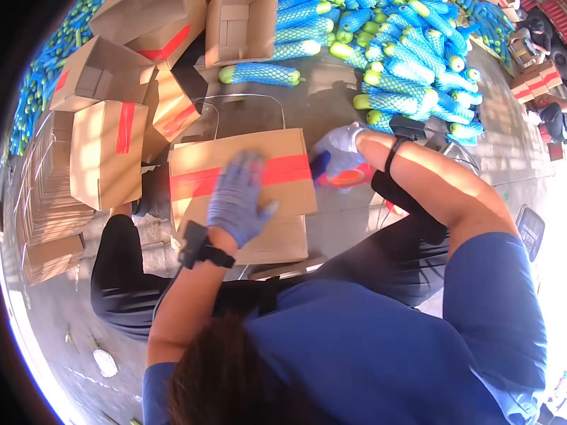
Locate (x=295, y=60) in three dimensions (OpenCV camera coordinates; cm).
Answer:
(1.8, -62.8, 74.1)

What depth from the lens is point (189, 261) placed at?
0.299 meters

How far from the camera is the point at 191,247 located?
30.4 centimetres

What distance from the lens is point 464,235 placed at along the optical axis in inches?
8.17

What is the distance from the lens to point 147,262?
69.6 cm

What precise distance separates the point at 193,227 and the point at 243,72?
0.650 m

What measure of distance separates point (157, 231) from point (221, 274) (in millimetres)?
512

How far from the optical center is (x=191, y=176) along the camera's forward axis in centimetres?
39.8

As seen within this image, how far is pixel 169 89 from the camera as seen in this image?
54.9cm

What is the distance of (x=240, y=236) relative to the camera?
0.362 metres

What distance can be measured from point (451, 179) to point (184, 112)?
0.746 metres

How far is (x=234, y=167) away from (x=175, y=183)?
0.432ft

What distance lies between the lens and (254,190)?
385 mm

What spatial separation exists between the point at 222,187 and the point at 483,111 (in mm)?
1435

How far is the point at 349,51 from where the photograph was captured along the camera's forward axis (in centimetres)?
68.7

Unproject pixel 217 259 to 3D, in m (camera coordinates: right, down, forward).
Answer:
(-0.107, 0.073, 0.331)

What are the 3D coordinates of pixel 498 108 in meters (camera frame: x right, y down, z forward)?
(1.368, -0.731, 0.763)
